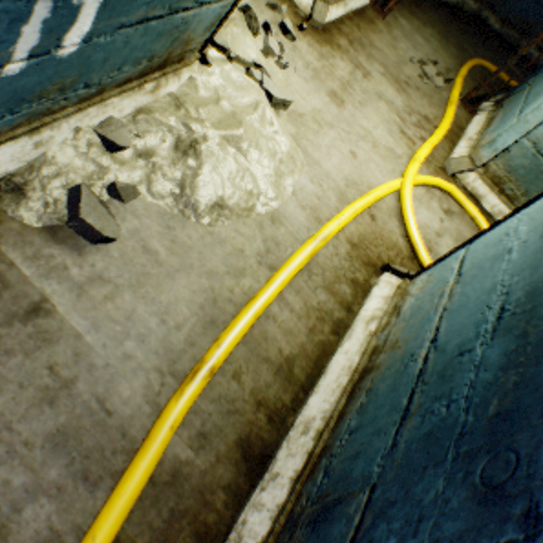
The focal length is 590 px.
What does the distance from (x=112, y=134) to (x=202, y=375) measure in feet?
3.72

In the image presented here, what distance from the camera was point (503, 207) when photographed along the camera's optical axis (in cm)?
464

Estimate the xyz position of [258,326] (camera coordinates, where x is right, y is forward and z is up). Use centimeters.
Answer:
(-6, 271, -23)

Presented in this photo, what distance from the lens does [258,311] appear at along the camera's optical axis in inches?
105

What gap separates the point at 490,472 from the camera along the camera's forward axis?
1.47 metres

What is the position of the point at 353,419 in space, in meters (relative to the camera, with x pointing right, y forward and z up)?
(0.32, 2.36, -0.55)

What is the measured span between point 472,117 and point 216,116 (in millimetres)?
3365

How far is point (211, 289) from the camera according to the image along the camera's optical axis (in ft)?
8.69

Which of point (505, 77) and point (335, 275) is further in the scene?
point (505, 77)

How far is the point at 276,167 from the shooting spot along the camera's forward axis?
323 centimetres

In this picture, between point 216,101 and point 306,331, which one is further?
point 216,101

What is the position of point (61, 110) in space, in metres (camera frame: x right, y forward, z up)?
(-0.87, 2.37, 0.68)

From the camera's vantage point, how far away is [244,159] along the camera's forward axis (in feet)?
10.2

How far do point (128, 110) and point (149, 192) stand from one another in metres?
0.44

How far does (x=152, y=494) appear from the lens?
2101 mm

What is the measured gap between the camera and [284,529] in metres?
2.10

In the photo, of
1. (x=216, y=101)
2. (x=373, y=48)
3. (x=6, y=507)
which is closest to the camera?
(x=6, y=507)

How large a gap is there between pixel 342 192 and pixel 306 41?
1466mm

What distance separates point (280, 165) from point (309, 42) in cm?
160

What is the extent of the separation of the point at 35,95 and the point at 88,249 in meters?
0.63

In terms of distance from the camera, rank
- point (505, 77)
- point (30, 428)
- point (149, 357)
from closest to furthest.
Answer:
point (30, 428)
point (149, 357)
point (505, 77)

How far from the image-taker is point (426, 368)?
7.20 ft

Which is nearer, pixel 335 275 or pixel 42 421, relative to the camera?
pixel 42 421
